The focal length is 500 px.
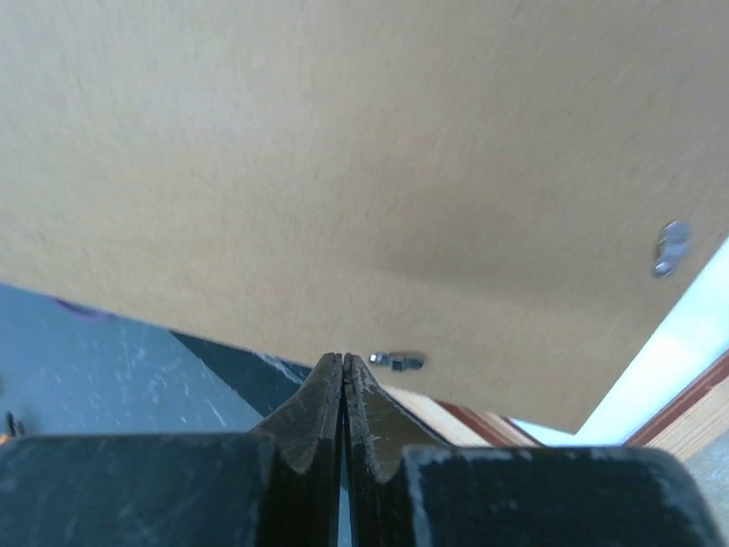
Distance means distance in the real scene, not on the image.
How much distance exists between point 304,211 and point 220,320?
61 mm

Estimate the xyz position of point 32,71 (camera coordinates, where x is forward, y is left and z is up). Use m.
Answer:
(0.154, 0.106, 0.065)

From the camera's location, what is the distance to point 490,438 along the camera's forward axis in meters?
0.24

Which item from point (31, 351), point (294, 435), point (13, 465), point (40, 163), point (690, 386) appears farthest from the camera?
point (31, 351)

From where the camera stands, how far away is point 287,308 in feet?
0.63

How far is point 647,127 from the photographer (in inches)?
6.23

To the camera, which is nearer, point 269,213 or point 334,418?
point 334,418

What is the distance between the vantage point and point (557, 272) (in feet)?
0.59

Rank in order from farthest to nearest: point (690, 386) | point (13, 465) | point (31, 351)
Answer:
point (31, 351) → point (690, 386) → point (13, 465)

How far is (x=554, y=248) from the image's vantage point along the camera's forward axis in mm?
177

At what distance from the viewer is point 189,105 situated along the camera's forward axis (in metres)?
0.16

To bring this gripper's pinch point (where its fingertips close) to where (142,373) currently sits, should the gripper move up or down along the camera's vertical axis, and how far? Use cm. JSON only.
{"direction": "down", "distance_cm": 5.2}

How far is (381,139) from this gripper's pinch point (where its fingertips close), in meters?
0.07

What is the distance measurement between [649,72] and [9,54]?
7.83 inches

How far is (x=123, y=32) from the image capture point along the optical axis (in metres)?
0.15

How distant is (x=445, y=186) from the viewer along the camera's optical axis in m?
0.17

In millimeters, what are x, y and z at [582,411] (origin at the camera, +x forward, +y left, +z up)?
(209, -92, -58)

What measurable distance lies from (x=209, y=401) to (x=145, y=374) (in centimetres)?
6.9

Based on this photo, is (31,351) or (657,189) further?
(31,351)

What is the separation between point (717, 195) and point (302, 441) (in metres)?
0.16

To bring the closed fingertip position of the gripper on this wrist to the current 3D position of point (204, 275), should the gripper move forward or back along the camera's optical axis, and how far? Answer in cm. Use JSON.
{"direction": "forward", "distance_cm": 4.1}

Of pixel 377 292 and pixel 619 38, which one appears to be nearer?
pixel 619 38

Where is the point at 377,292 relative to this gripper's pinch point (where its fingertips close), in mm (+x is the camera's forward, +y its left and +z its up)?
(40, -11, 21)

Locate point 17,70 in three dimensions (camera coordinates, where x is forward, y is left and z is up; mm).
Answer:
(155, 112, 65)

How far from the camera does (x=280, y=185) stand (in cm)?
16.9

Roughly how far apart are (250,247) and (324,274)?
0.095 ft

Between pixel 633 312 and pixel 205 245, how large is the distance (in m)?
0.16
